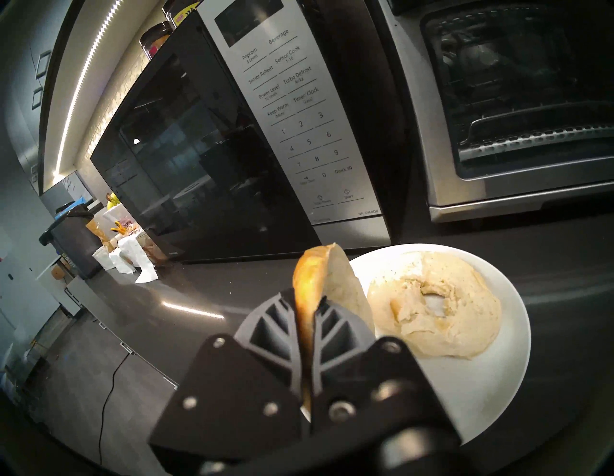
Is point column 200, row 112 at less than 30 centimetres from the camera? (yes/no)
yes
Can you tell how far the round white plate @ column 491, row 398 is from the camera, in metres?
around 0.109 metres
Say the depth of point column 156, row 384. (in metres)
around 1.459 metres
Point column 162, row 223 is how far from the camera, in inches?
around 17.0 inches
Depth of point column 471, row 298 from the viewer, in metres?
around 0.161 metres
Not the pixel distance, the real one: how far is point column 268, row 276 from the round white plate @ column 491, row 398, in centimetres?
around 28.5 centimetres
